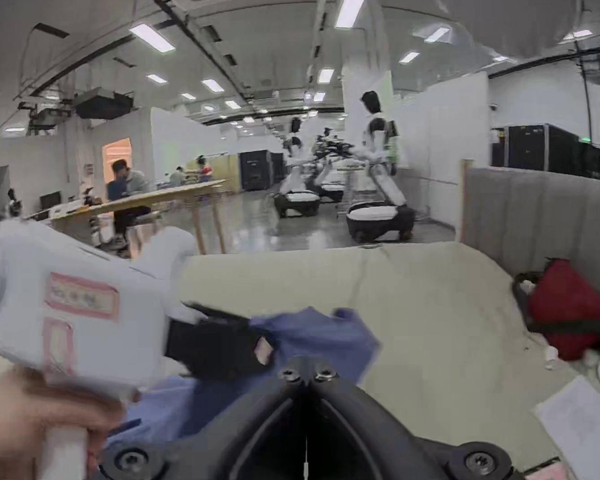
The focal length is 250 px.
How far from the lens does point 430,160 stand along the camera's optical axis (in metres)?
2.90

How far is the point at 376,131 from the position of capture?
85.65 inches

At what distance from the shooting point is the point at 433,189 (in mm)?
2930

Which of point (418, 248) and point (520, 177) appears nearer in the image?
point (520, 177)

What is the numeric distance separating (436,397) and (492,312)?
0.33 metres

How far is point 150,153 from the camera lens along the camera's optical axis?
19.513 feet

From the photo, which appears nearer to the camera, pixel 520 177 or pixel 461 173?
pixel 520 177

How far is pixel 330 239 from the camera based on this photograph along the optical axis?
108.87 inches

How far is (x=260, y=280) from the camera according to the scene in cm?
83.8

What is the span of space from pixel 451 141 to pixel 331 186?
2642 mm

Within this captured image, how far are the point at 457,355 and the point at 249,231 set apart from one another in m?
3.29

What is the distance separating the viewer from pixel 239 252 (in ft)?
8.69

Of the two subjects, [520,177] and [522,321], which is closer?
[522,321]

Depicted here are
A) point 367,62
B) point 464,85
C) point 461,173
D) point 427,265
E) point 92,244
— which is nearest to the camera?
point 427,265

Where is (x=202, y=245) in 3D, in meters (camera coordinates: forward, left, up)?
(1.955, 0.783, -0.039)

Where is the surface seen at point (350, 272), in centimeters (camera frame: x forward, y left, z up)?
(83.6, -16.8, -10.8)

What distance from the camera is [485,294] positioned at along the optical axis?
57.8 centimetres

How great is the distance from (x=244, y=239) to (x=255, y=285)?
7.804 feet

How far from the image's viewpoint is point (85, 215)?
5.740 feet

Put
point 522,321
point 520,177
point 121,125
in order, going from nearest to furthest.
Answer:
1. point 522,321
2. point 520,177
3. point 121,125

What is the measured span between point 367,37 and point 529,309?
21.543ft

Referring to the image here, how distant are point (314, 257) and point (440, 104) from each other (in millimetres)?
2742

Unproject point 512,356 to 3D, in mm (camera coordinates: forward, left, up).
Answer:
(352, -426, -229)
